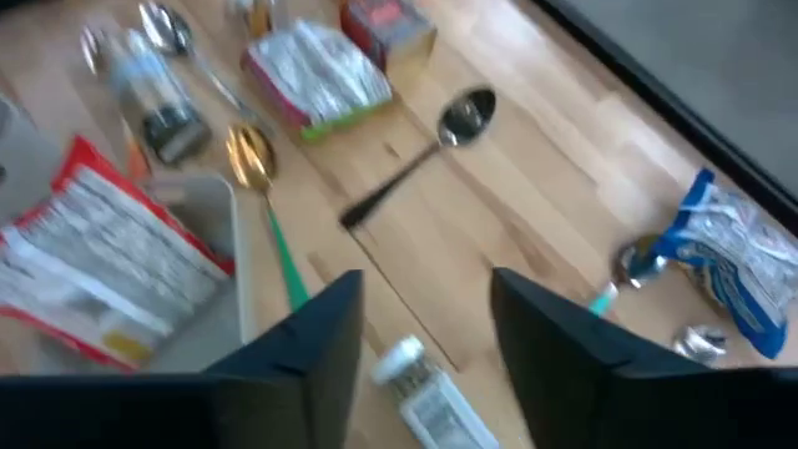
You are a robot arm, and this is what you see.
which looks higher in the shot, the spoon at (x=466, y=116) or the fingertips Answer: the spoon at (x=466, y=116)
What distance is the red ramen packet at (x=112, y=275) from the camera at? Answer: 26.4 centimetres
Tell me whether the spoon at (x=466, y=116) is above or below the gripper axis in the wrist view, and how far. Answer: 1.3 centimetres up
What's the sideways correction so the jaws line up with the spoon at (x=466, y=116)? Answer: 5.8 centimetres right
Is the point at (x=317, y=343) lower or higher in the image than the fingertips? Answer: lower
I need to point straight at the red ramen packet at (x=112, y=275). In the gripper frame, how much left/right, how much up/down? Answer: 19.7 centimetres left, 6.9 centimetres down
